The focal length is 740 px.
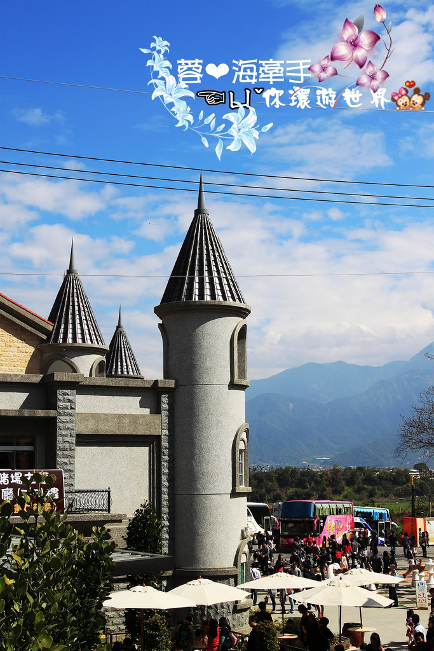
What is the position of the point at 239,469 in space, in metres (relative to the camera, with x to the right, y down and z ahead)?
(0.80, 5.06, 25.92)

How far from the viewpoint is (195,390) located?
25.3 meters

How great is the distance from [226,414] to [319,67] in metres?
14.5

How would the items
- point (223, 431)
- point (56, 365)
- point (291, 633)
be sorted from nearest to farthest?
point (291, 633)
point (223, 431)
point (56, 365)

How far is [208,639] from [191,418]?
8036mm

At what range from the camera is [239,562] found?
82.2ft

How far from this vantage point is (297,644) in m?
18.9

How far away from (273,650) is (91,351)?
600 inches

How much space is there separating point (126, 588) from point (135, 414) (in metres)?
5.58

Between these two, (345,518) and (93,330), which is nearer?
(93,330)

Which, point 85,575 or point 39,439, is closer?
point 85,575

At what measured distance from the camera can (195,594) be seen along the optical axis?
61.7ft

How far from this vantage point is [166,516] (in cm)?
2481

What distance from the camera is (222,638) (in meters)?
18.9

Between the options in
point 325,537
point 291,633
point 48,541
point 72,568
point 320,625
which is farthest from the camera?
point 325,537

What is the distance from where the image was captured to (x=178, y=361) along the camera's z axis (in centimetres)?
2567

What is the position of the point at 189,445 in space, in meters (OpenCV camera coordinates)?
(-0.95, 4.10, 25.12)

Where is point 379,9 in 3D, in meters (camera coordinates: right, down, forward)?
(2.69, -5.25, 12.25)

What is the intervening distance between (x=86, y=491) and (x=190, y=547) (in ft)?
14.3

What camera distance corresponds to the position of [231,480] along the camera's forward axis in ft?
82.6

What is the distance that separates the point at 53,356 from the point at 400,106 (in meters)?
19.3

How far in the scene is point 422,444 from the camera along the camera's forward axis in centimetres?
4447

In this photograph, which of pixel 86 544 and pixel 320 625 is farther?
pixel 320 625
